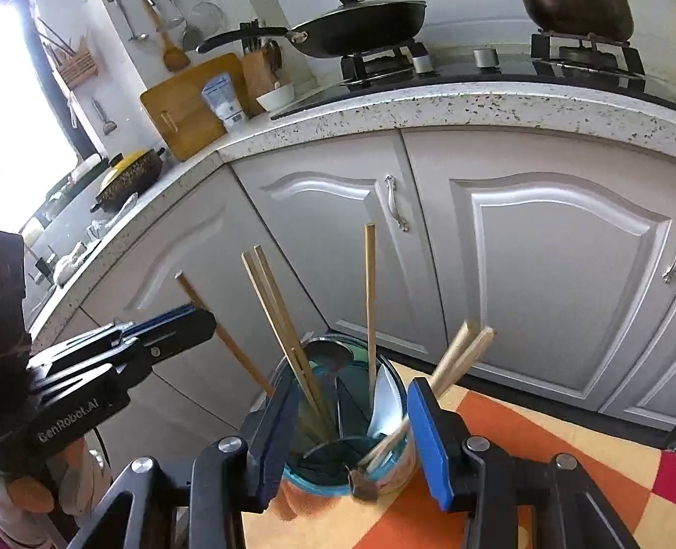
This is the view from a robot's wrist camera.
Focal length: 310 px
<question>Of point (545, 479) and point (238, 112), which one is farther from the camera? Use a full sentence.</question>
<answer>In this photo, of point (238, 112) and point (545, 479), the more distant one is point (238, 112).</answer>
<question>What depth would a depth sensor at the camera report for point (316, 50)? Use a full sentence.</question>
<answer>In this image, the depth of point (316, 50) is roughly 0.517 m.</answer>
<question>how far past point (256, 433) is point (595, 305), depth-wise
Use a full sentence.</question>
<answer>The depth of point (595, 305) minus the depth of point (256, 433) comes out to 0.277 m.</answer>
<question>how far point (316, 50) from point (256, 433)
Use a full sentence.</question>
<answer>The segment joining point (316, 50) and point (256, 433) has a length of 0.683 m.</answer>
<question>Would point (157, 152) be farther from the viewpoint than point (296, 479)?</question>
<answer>Yes</answer>
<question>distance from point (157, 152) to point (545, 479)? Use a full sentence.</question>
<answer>A straight line from point (157, 152) to point (545, 479) would be 1.155 m long.</answer>
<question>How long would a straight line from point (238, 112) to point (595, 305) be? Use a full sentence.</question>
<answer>The vector from point (238, 112) to point (595, 305) has a length of 1.025 m.</answer>
